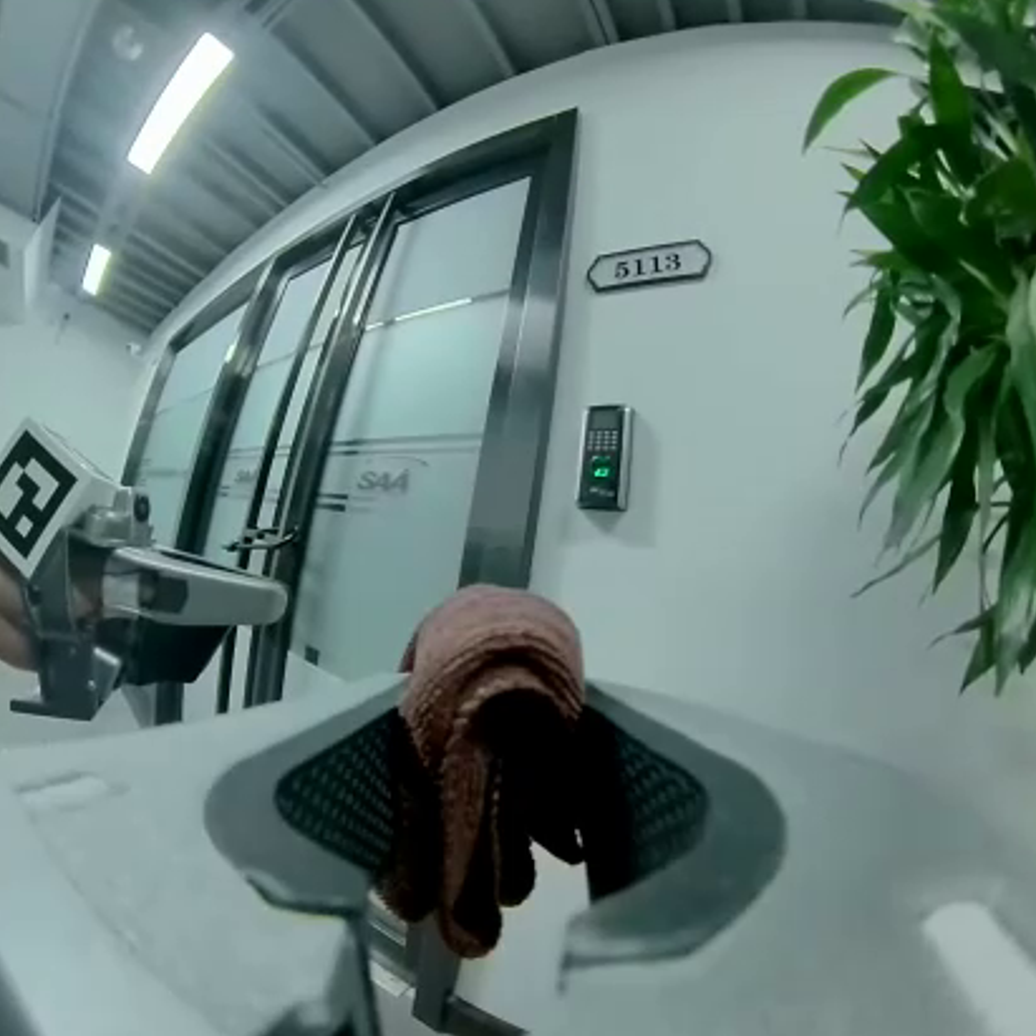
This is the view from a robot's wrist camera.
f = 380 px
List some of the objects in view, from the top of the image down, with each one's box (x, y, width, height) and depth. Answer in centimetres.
1. frosted glass door: [282, 179, 247, 517], 93.3 cm
2. door number sign: [587, 239, 124, 53], 69.1 cm
3. frosted glass door: [184, 250, 174, 468], 149.6 cm
4. frosted glass door: [134, 310, 108, 237], 235.7 cm
5. black keypad access reader: [577, 406, 56, 106], 64.3 cm

